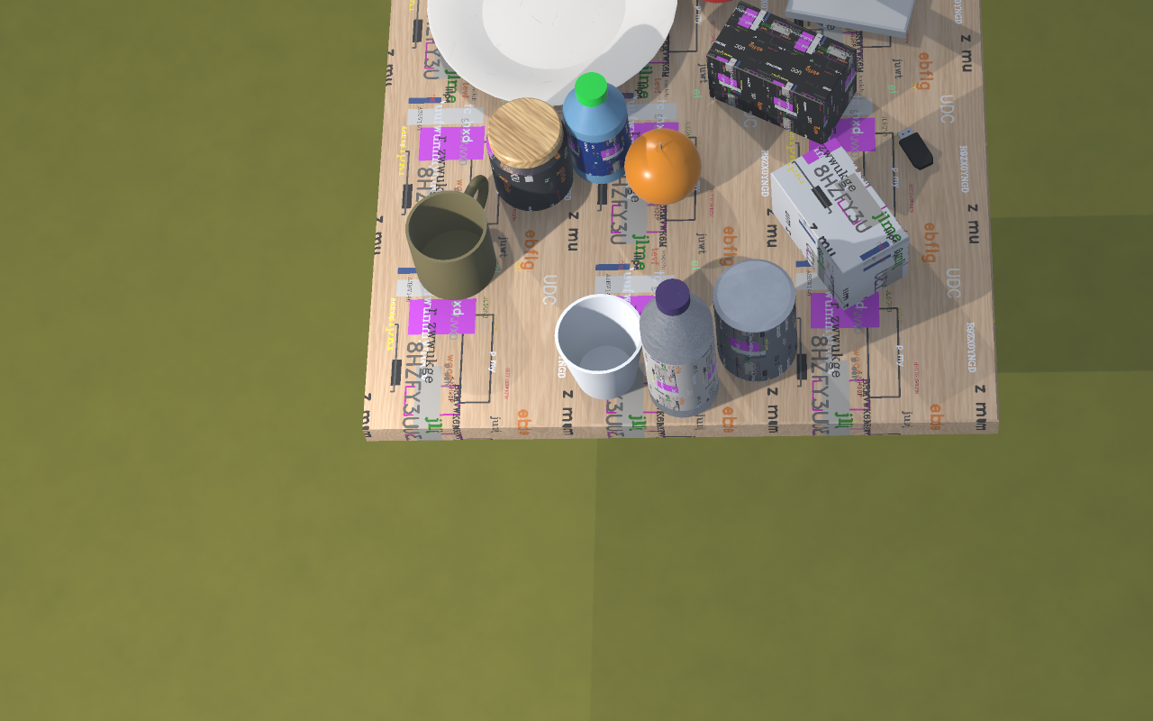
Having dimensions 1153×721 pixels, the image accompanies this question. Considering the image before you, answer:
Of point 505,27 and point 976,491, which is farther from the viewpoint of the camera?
point 976,491

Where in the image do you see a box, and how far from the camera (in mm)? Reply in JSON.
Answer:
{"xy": [839, 223], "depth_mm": 2542}

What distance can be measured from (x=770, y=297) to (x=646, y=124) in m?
0.298

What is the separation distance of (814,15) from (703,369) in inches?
17.13

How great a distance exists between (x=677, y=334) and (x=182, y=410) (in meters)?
1.160

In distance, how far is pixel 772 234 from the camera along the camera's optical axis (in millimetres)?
2629

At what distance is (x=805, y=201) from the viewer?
8.383ft

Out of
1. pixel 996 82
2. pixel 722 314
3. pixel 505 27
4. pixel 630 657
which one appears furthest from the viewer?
pixel 996 82

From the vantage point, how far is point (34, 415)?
135.54 inches

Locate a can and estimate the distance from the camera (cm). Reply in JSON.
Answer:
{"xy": [756, 320], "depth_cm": 246.7}

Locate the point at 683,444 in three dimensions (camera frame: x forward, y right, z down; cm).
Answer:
(334.7, 12.9, 10.2)

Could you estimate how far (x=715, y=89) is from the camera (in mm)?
2683

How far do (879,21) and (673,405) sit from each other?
18.12 inches

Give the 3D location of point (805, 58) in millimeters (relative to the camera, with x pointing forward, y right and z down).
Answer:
(2623, 217, -286)

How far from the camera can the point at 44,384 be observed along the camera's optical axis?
3461 millimetres

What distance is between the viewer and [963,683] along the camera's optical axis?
125.32 inches

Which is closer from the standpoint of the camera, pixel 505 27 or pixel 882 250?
pixel 882 250

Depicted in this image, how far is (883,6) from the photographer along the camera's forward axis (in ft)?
8.899

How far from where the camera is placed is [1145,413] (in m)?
3.312
